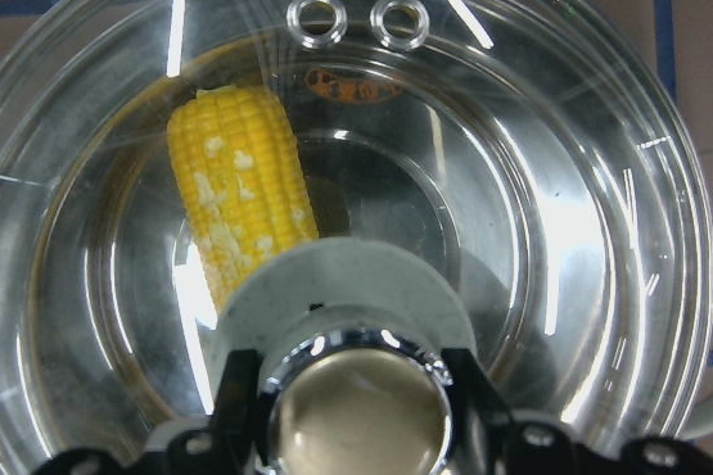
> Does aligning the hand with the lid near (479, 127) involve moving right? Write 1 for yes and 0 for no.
1
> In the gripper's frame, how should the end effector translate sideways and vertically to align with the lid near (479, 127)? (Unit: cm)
right by 6.2, then up by 6.6
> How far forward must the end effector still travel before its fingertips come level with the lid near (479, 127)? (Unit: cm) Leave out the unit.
10.0
